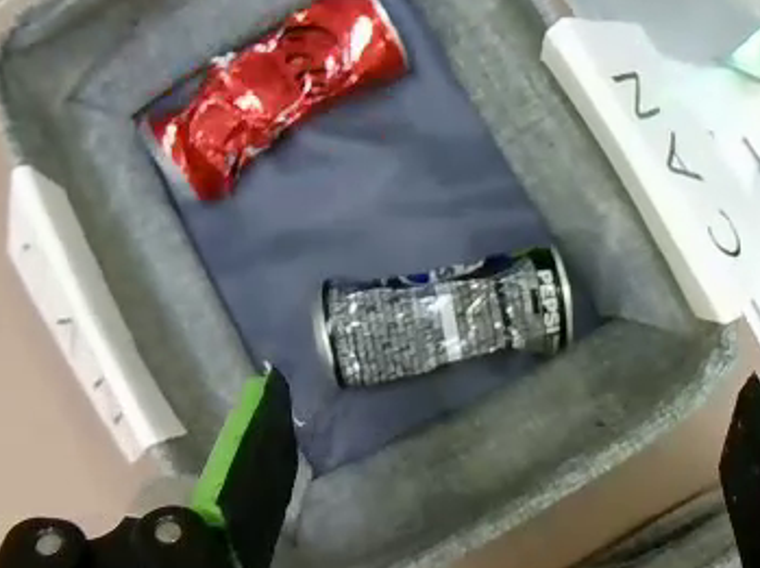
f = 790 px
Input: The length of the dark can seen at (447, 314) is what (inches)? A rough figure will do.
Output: about 5 in
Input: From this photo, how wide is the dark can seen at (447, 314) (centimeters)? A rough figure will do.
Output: about 4 cm
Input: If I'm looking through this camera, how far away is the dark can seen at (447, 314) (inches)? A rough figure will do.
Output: about 13 in
